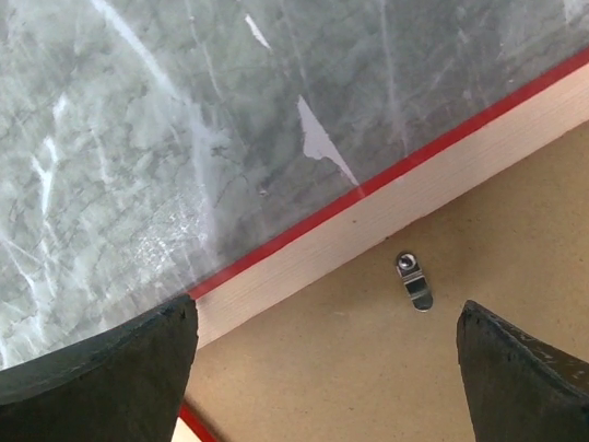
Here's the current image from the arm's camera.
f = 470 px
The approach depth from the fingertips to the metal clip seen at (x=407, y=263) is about 22 mm.
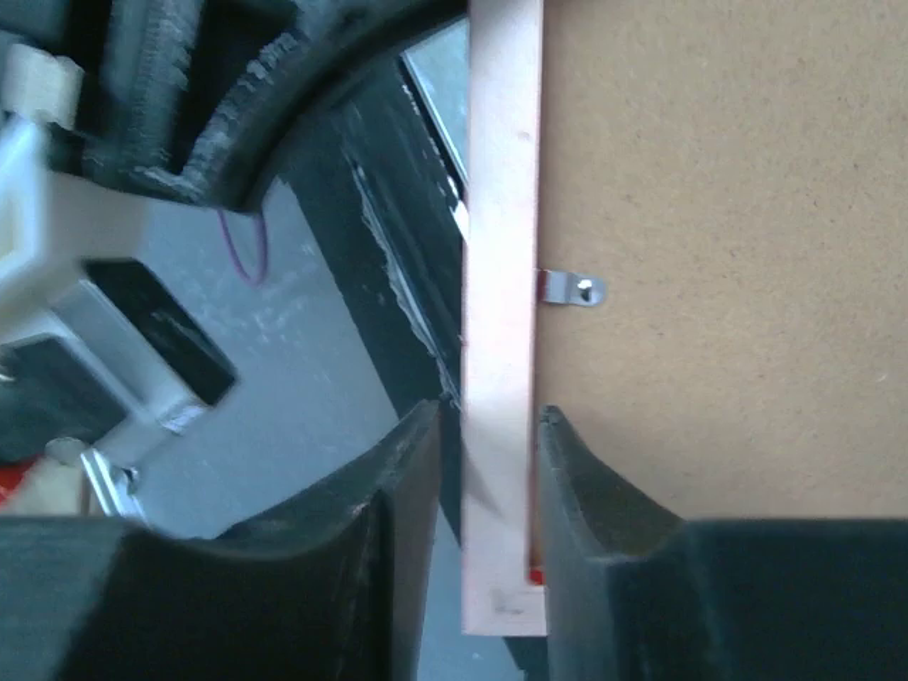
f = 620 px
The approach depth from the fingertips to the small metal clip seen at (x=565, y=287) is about 31 mm.
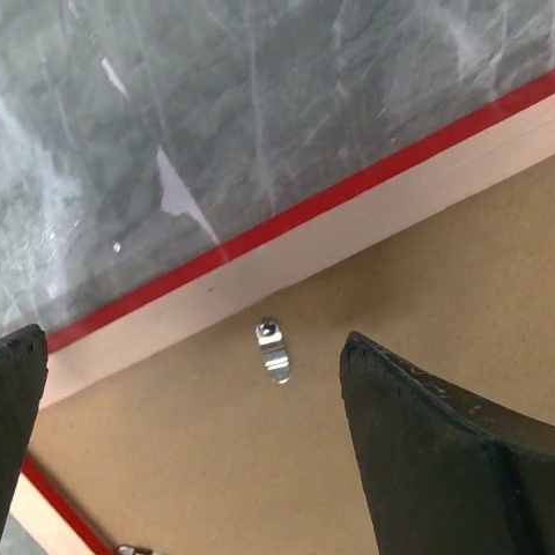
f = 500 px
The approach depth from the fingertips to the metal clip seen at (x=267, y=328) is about 10 mm.
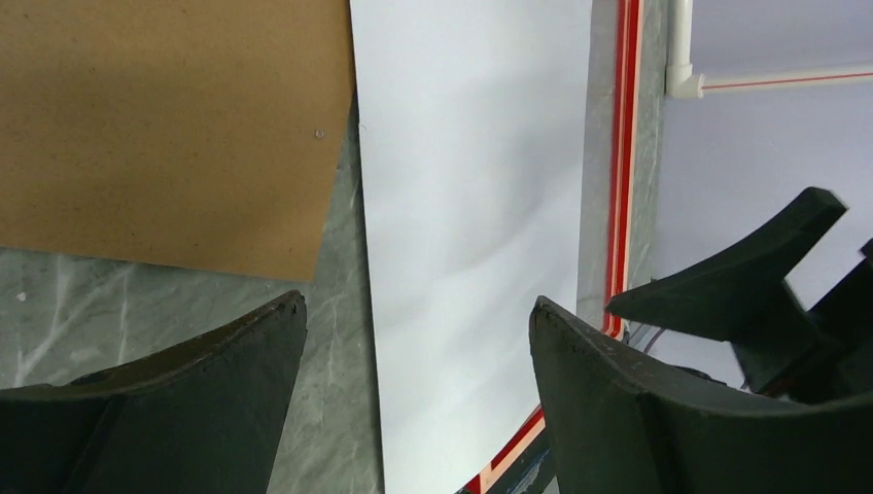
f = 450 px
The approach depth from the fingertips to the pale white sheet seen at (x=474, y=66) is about 217 mm.
